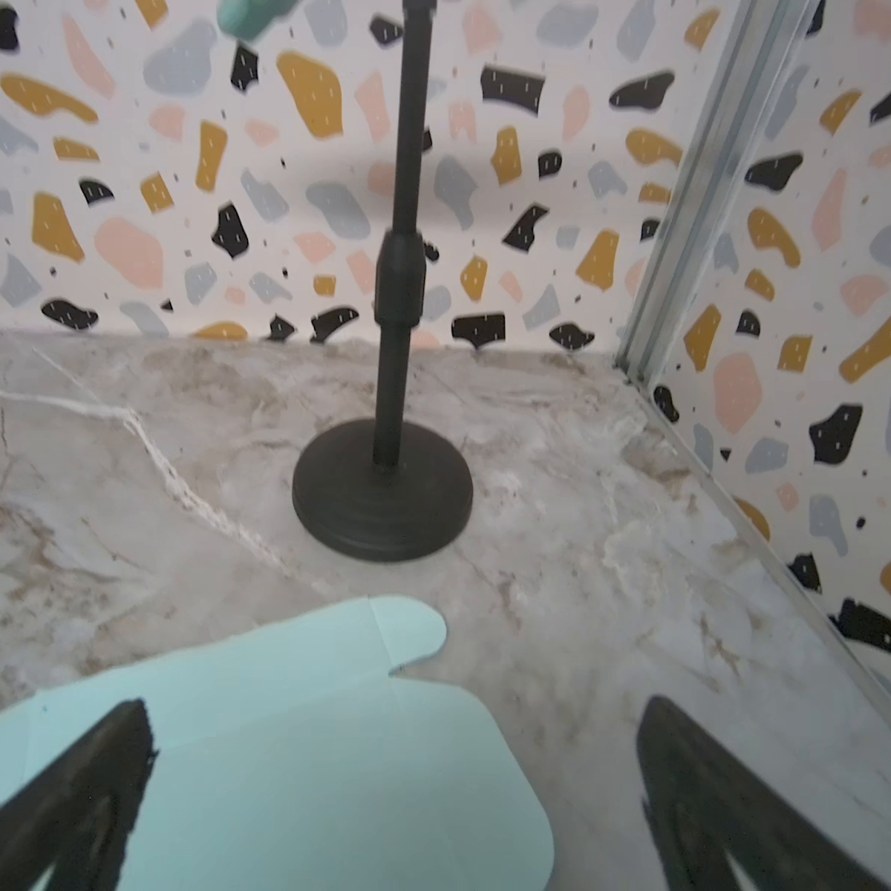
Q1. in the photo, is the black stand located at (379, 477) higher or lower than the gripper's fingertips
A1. higher

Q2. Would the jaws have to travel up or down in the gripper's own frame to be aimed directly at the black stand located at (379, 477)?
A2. down

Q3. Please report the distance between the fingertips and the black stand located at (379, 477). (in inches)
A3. 8.3 inches

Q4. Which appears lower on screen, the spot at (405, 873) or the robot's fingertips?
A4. the spot at (405, 873)

